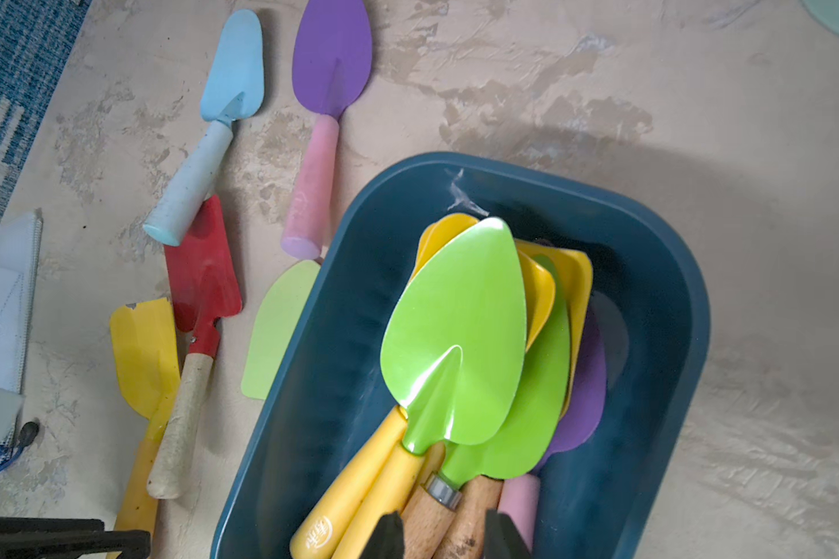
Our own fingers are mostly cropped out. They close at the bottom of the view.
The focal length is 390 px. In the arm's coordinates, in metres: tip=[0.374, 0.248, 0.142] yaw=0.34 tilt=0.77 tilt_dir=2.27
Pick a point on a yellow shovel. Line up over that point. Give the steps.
Yellow shovel: at (144, 348)
Going straight down, the gripper lands at: (509, 482)
Gap right in the picture: about -0.283 m
Gap up in the picture: about 0.076 m
Picture right, in the arm's axes = (cos(yaw), sin(yaw)) = (cos(0.34), sin(0.34)) = (0.943, 0.333)
Picture up, in the arm's axes = (-sin(yaw), cos(yaw)) = (-0.333, 0.943)
Move = gap right * picture right + gap up * picture up = -0.283 * (0.943, 0.333) + 0.076 * (-0.333, 0.943) = (-0.292, -0.023) m
Target = tip + move = (0.374, 0.248) + (-0.292, -0.023) = (0.082, 0.225) m
Distance to move = sqrt((-0.292)^2 + (-0.023)^2) = 0.293 m
Lined up before moving (within 0.02 m)? 0.293 >= 0.02, so no
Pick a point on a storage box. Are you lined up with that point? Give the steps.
Storage box: at (696, 311)
Going straight down, the gripper lands at: (509, 482)
Gap right in the picture: about 0.075 m
Gap up in the picture: about 0.063 m
Picture right, in the arm's axes = (cos(yaw), sin(yaw)) = (cos(0.34), sin(0.34)) = (0.943, 0.333)
Picture up, in the arm's axes = (-sin(yaw), cos(yaw)) = (-0.333, 0.943)
Move = gap right * picture right + gap up * picture up = 0.075 * (0.943, 0.333) + 0.063 * (-0.333, 0.943) = (0.050, 0.084) m
Target = tip + move = (0.374, 0.248) + (0.050, 0.084) = (0.424, 0.332) m
Distance to move = sqrt(0.050^2 + 0.084^2) = 0.098 m
Lined up (within 0.02 m)? 0.098 >= 0.02, so no
